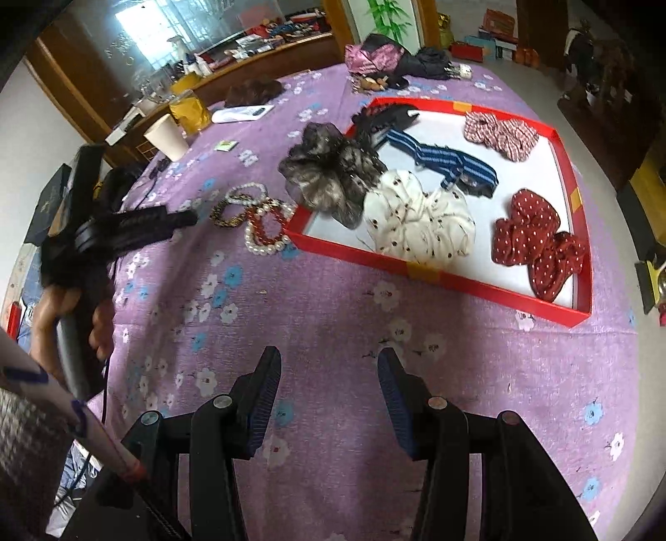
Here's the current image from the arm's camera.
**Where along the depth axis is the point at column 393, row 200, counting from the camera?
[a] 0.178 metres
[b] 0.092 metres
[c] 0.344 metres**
[a] 0.178 metres

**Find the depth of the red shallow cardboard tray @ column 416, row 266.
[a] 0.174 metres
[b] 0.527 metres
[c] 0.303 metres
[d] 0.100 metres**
[a] 0.174 metres

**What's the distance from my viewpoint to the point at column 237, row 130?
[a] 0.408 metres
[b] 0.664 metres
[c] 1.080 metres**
[a] 0.408 metres

